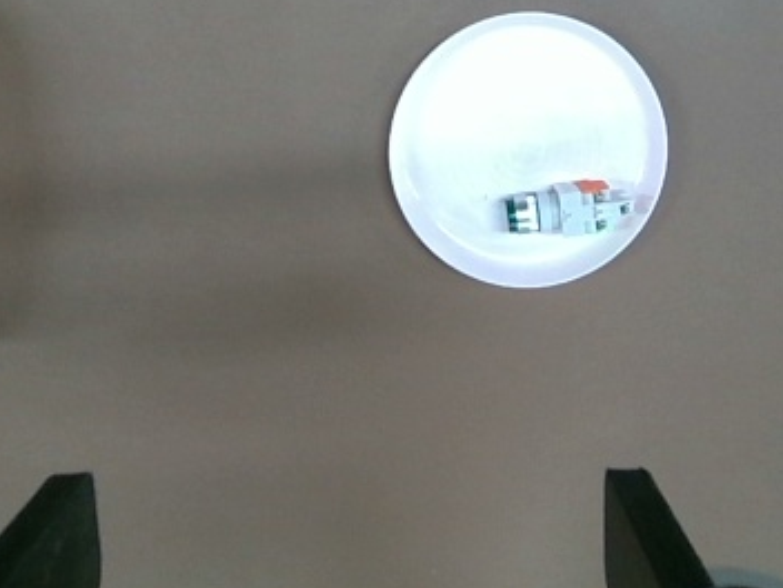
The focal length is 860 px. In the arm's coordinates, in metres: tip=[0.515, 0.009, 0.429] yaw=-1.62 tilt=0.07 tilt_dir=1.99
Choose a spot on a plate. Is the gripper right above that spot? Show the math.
Plate: at (492, 105)
Where the gripper would land: (425, 164)
Gap right in the picture ≈ 0.047 m
Gap up in the picture ≈ 0.040 m
Picture right, in the arm's axes = (cos(yaw), sin(yaw)) = (cos(-1.62), sin(-1.62)) = (-0.049, -0.999)
Picture up, in the arm's axes = (-sin(yaw), cos(yaw)) = (0.999, -0.049)
Move = gap right * picture right + gap up * picture up = 0.047 * (-0.049, -0.999) + 0.040 * (0.999, -0.049) = (0.038, -0.049) m
Goal = tip + move = (0.515, 0.009) + (0.038, -0.049) = (0.553, -0.040) m
Distance to move = sqrt(0.038^2 + (-0.049)^2) = 0.062 m
Lined up (within 0.02 m)? 0.062 >= 0.02, so no
